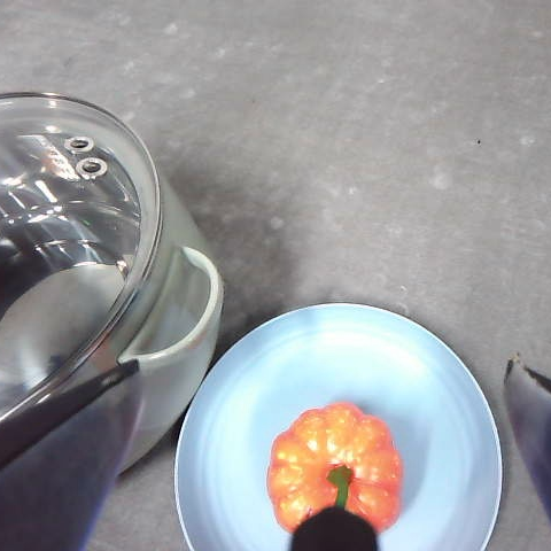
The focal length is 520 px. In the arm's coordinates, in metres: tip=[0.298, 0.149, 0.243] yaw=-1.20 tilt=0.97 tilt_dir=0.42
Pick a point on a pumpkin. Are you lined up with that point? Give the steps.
Pumpkin: at (334, 460)
Going straight down, the gripper lands at: (345, 502)
Gap right in the image ~ -0.006 m
Gap up in the image ~ 0.021 m
Image right, in the arm's axes = (cos(yaw), sin(yaw)) = (cos(-1.20), sin(-1.20)) = (0.362, -0.932)
Image up, in the arm's axes = (-sin(yaw), cos(yaw)) = (0.932, 0.362)
Move = gap right * image right + gap up * image up = -0.006 * (0.362, -0.932) + 0.021 * (0.932, 0.362) = (0.017, 0.013) m
Goal = tip + move = (0.298, 0.149) + (0.017, 0.013) = (0.315, 0.162) m
Distance to move = sqrt(0.017**2 + 0.013**2) = 0.021 m
Lined up (within 0.02 m)? 0.021 >= 0.02, so no
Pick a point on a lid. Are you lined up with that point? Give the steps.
Lid: at (30, 230)
Going straight down, the gripper lands at: (345, 502)
Gap right in the image ~ -0.230 m
Gap up in the image ~ 0.187 m
Image right, in the arm's axes = (cos(yaw), sin(yaw)) = (cos(-1.20), sin(-1.20)) = (0.362, -0.932)
Image up, in the arm's axes = (-sin(yaw), cos(yaw)) = (0.932, 0.362)
Move = gap right * image right + gap up * image up = -0.230 * (0.362, -0.932) + 0.187 * (0.932, 0.362) = (0.091, 0.282) m
Goal = tip + move = (0.298, 0.149) + (0.091, 0.282) = (0.389, 0.431) m
Distance to move = sqrt(0.091**2 + 0.282**2) = 0.296 m
Lined up (within 0.02 m)? 0.296 >= 0.02, so no
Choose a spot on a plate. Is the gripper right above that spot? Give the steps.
Plate: at (328, 346)
Going straight down, the gripper lands at: (345, 502)
Gap right in the image ~ -0.011 m
Gap up in the image ~ 0.112 m
Image right, in the arm's axes = (cos(yaw), sin(yaw)) = (cos(-1.20), sin(-1.20)) = (0.362, -0.932)
Image up, in the arm's axes = (-sin(yaw), cos(yaw)) = (0.932, 0.362)
Move = gap right * image right + gap up * image up = -0.011 * (0.362, -0.932) + 0.112 * (0.932, 0.362) = (0.100, 0.051) m
Goal = tip + move = (0.298, 0.149) + (0.100, 0.051) = (0.398, 0.200) m
Distance to move = sqrt(0.100**2 + 0.051**2) = 0.112 m
Lined up (within 0.02 m)? 0.112 >= 0.02, so no
